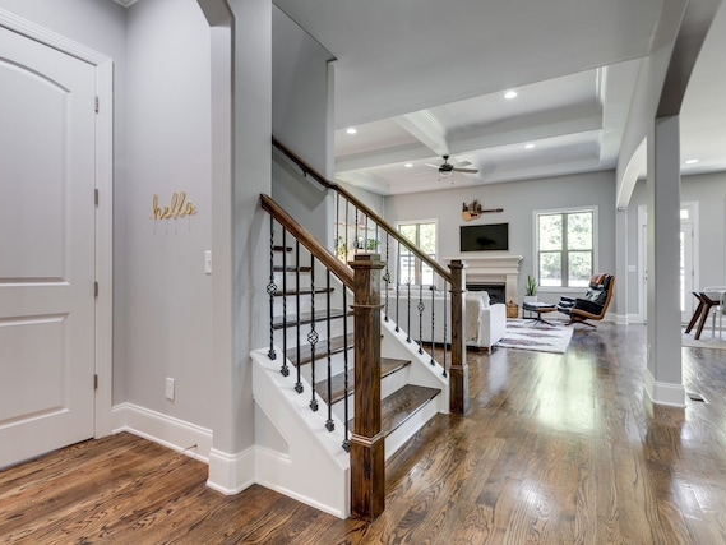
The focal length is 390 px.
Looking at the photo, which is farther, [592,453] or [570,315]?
[570,315]

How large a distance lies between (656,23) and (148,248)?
12.3ft

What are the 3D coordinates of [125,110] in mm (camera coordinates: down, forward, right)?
(-1054, 2604, -1540)

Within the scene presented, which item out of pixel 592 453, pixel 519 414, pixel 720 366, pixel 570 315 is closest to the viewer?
pixel 592 453

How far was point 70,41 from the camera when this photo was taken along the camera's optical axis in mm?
2367

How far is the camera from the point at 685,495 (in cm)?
180

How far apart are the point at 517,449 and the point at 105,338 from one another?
2610 mm

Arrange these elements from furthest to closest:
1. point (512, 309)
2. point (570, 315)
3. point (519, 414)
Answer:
point (512, 309)
point (570, 315)
point (519, 414)

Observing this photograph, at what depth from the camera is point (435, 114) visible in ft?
17.5

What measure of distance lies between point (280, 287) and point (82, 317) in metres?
1.17

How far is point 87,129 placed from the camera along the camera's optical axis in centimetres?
243

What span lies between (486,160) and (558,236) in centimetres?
226

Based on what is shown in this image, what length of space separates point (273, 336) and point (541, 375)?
2.87 meters

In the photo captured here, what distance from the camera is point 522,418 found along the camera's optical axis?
274 cm

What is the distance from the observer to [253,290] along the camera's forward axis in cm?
195

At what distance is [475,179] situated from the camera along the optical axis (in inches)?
325

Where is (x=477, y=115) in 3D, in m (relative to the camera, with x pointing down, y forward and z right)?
(-2.18, 5.43, 1.61)

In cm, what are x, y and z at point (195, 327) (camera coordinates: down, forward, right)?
(31, 226, -94)

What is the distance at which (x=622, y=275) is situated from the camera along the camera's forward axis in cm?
734

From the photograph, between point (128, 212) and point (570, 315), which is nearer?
point (128, 212)

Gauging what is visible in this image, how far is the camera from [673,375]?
2.93 metres

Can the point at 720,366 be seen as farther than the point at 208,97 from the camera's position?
Yes

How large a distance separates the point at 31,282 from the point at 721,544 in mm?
3463
